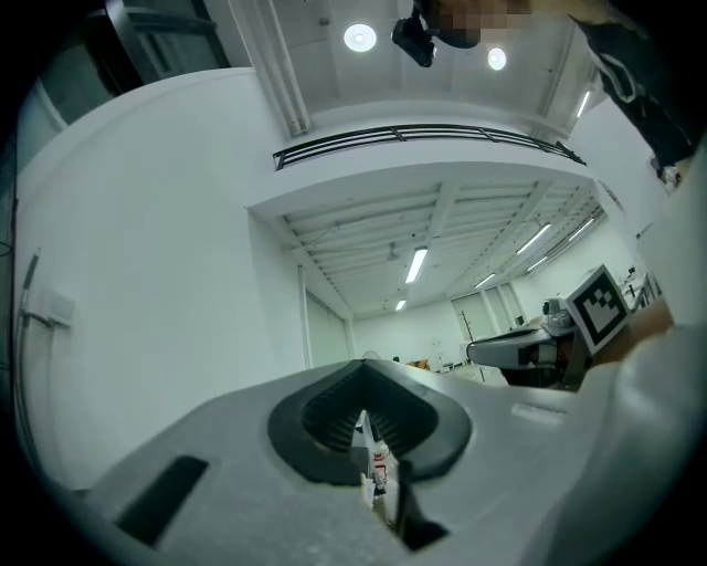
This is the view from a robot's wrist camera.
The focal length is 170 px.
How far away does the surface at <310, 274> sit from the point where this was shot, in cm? Roughly 245.8 cm from the viewpoint.
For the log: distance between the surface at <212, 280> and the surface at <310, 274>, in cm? roughly 165.7 cm
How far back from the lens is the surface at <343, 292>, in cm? Somewhere near 346.2 cm.
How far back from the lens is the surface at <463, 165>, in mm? Looks like 1174 mm.
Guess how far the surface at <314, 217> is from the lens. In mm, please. The surface at <314, 217> sits about 1609 mm away.
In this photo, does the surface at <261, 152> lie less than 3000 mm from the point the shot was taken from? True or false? True.
